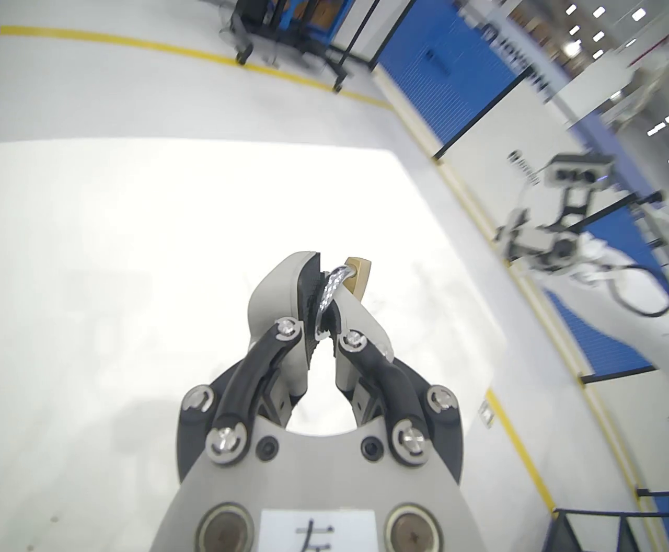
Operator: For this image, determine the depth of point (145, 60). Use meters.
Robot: 1.292 meters from the camera.
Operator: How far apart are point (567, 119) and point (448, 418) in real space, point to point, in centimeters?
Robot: Looks like 331.7 centimeters.
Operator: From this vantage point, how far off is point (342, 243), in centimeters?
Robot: I'd estimate 42.1 centimeters.
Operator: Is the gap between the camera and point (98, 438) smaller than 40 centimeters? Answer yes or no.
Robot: Yes
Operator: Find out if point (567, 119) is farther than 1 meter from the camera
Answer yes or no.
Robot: Yes
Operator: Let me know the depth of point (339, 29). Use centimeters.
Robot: About 257.0 centimeters.
